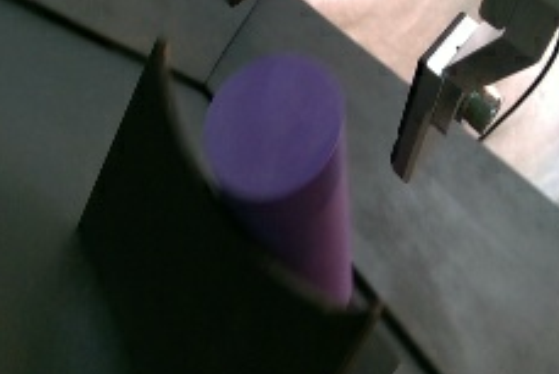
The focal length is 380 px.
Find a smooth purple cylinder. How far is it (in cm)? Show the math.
Pixel: (274, 133)
Edges: (215, 185), (344, 177)
Span in pixels = √((344 − 215)² + (185 − 177)²) = 129 px
Real span ≈ 4.5 cm
Depth = focal length × real span ÷ span in pixels = 380 × 4.5 ÷ 129 = 13.3 cm
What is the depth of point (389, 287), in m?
0.324
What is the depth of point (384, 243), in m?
0.348
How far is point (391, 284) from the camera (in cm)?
32.6
